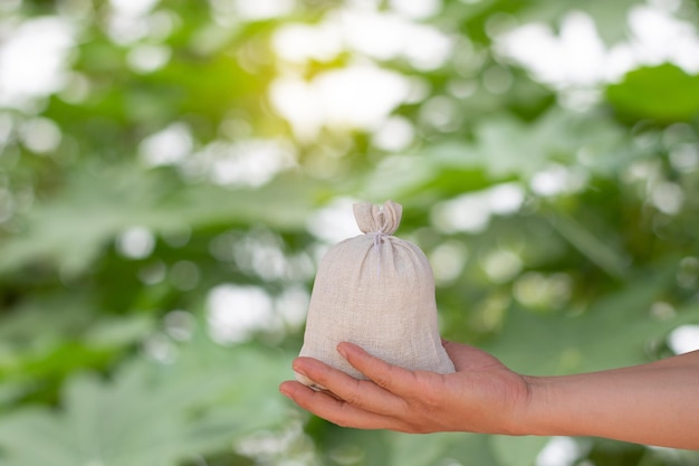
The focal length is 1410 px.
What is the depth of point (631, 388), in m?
0.954
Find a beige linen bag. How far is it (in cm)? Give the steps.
Pixel: (374, 300)
Endpoints: (361, 378), (367, 203)
Size in the image = √((367 − 361)² + (378 − 203)²) = 175 px
Real size ≈ 12.0 cm
Depth = focal length × real size ÷ size in the image = 1410 × 12.0 ÷ 175 = 96.7 cm
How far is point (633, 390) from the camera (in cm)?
95.2
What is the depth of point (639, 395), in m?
0.950
